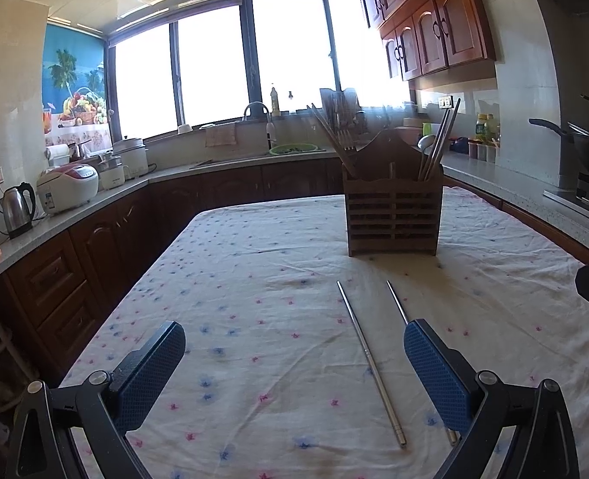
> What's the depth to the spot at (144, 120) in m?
Along the camera's viewing axis, the spot at (144, 120) is 1.94 m out.
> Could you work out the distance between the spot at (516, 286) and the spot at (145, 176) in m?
The distance of the spot at (516, 286) from the spot at (145, 176) is about 2.00 m.
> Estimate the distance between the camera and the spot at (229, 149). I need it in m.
The depth of the spot at (229, 149) is 1.88 m.
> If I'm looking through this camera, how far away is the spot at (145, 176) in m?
In this image, the depth of the spot at (145, 176) is roughly 1.65 m.
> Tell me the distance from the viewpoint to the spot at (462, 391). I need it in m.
Looking through the camera, the spot at (462, 391) is about 0.06 m away.
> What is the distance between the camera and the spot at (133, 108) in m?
Looking through the camera, the spot at (133, 108) is about 1.88 m away.
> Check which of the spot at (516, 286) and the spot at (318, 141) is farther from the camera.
Seen from the camera, of the spot at (516, 286) and the spot at (318, 141) the further one is the spot at (318, 141).
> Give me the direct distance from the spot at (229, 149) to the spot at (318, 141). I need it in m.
The vector from the spot at (229, 149) to the spot at (318, 141) has a length of 0.66 m.
